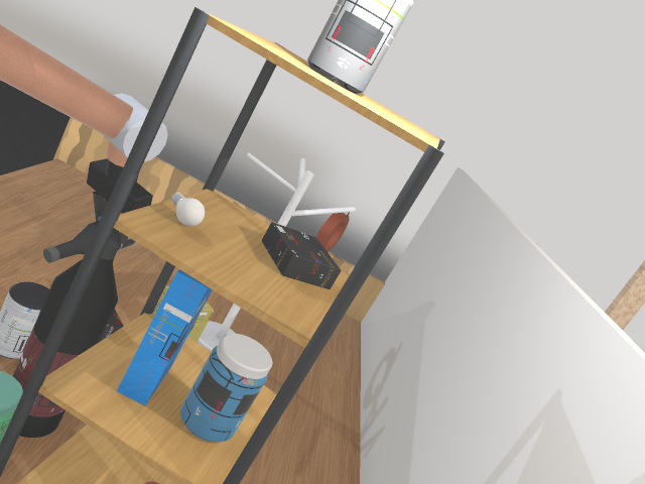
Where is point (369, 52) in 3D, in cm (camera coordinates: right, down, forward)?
(4.7, -18.9, 57.8)

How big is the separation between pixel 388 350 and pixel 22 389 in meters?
0.85

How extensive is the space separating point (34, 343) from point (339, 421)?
2.300 ft

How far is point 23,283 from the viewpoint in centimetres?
95.1

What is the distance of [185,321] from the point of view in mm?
643

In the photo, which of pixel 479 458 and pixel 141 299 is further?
pixel 141 299

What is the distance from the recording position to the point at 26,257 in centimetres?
122.0

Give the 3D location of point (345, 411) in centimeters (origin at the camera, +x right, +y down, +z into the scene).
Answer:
(5.2, 39.0, 132.8)

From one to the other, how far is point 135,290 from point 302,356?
87.9cm

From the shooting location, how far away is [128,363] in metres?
0.73

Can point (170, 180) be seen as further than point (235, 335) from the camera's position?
Yes

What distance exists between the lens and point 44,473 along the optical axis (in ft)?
2.58

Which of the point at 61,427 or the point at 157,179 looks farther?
the point at 157,179

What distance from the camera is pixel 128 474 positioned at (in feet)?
2.81

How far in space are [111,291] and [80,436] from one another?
0.819 feet

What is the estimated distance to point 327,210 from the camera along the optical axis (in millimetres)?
1253

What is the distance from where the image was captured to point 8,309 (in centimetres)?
91.7
